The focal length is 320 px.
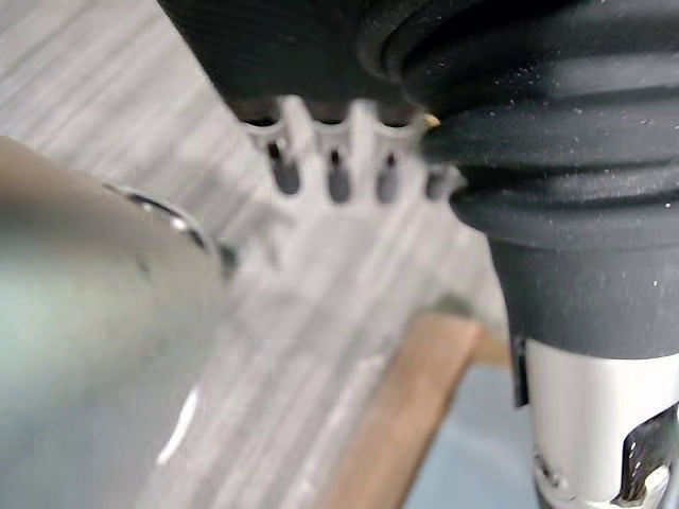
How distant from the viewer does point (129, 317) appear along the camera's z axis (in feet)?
0.408

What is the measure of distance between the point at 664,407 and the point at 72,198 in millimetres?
183

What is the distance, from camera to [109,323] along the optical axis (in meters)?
0.116

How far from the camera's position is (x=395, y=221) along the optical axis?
667mm

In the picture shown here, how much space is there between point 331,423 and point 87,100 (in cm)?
64.4

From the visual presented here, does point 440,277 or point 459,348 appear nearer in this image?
point 459,348

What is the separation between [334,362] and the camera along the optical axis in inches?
23.48

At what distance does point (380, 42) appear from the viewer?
2.18 inches

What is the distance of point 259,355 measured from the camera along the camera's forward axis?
0.542 m

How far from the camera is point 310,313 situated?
582 mm

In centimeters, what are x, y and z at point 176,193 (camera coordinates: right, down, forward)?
(-27.1, -11.0, 50.4)

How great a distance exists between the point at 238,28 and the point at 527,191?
67 millimetres

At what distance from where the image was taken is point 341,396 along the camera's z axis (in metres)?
0.598

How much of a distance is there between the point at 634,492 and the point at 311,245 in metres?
0.534

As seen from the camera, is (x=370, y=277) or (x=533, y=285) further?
(x=370, y=277)

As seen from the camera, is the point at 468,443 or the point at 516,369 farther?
the point at 468,443

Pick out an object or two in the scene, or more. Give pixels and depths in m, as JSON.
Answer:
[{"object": "floor", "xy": [317, 318], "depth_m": 0.587}]

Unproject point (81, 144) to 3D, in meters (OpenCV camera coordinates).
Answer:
(-0.384, -0.170, 0.459)
